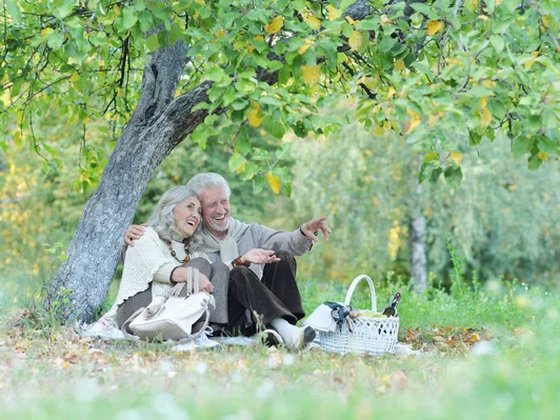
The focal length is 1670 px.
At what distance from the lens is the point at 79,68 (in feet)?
48.1

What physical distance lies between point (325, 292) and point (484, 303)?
161 inches

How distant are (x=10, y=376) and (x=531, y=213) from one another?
30354 millimetres

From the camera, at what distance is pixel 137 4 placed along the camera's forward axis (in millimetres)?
9489

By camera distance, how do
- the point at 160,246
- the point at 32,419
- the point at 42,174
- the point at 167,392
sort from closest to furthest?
1. the point at 32,419
2. the point at 167,392
3. the point at 160,246
4. the point at 42,174

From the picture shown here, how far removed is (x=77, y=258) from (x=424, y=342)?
2.68 meters

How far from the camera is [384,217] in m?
35.0

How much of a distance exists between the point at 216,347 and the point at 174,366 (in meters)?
1.69

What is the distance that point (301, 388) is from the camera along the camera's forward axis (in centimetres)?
698

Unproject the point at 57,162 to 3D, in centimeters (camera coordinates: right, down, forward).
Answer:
(-227, -48, 1698)

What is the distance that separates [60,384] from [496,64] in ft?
10.1

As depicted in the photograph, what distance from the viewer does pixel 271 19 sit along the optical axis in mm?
9860

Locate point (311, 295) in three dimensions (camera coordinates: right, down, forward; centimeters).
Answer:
(34, 94, 1844)

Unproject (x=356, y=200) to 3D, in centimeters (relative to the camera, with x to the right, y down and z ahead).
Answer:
(159, -20, 3480)

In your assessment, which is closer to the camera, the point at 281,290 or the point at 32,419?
the point at 32,419

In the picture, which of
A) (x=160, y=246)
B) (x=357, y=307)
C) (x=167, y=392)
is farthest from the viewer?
(x=357, y=307)

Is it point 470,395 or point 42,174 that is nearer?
point 470,395

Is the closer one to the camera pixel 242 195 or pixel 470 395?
pixel 470 395

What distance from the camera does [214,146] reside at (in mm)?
34727

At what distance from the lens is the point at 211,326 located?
36.1ft

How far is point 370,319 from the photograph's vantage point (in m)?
10.6

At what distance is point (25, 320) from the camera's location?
11.8 m

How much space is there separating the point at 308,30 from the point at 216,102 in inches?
27.3
